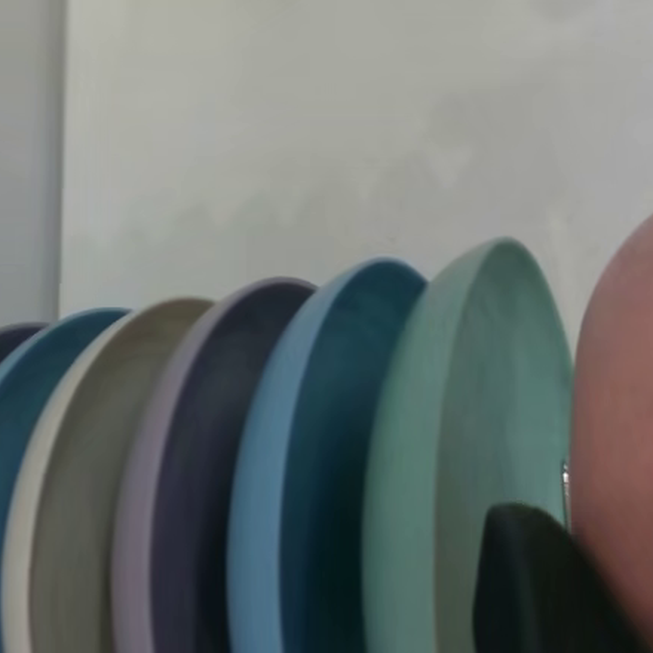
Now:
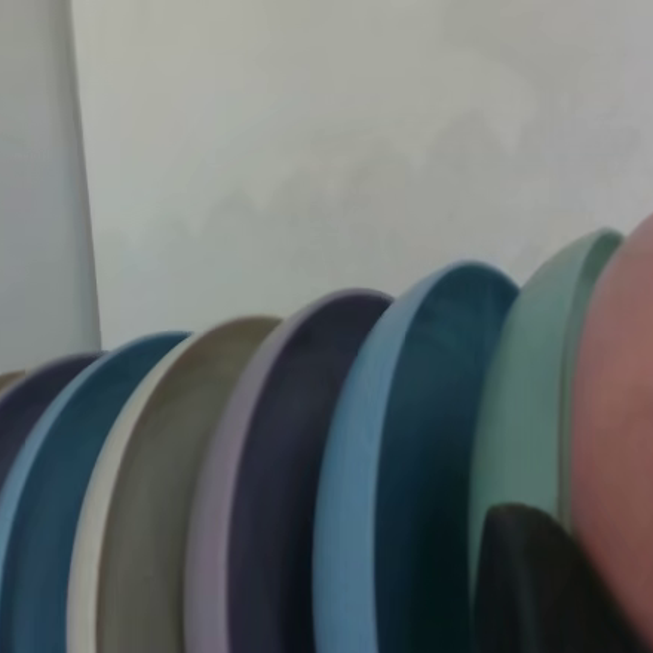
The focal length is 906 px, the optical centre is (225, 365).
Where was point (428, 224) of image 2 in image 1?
[356, 258]
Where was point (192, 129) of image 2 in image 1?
[154, 155]
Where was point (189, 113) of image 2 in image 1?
[153, 141]
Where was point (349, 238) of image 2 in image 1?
[286, 265]
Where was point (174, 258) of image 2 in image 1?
[125, 270]
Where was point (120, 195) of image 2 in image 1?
[82, 208]
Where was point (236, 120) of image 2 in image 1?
[195, 151]
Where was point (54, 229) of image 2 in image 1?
[16, 232]
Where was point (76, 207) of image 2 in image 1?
[39, 215]
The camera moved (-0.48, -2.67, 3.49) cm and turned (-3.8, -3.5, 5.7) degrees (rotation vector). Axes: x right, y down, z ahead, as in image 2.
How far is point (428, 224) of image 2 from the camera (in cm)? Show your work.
In image 1: (356, 258)
Lens distortion: small
Corrected for the turn = (356, 258) rotated by (3.8, 3.5, -5.7) degrees = (400, 180)
Disparity in y = 180 - 224 = -44 px
Pixels from centre = 180 - 365 = -185 px
Depth = (focal length * move down - pixels from centre * move ahead) / disparity = (906 * (-2.67) - (-185) * 3.49) / (-44) = (-2419.02 - (-645.65)) / (-44) = -1773.37 / (-44) = 40.3 cm
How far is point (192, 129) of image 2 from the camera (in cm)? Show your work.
In image 1: (154, 155)
Lens distortion: small
Corrected for the turn = (154, 155) rotated by (3.8, 3.5, -5.7) degrees = (185, 97)
Disparity in y = 97 - 129 = -32 px
Pixels from centre = 97 - 365 = -268 px
Depth = (focal length * move down - pixels from centre * move ahead) / disparity = (906 * (-2.67) - (-268) * 3.49) / (-32) = (-2419.02 - (-935.32)) / (-32) = -1483.7 / (-32) = 46.4 cm
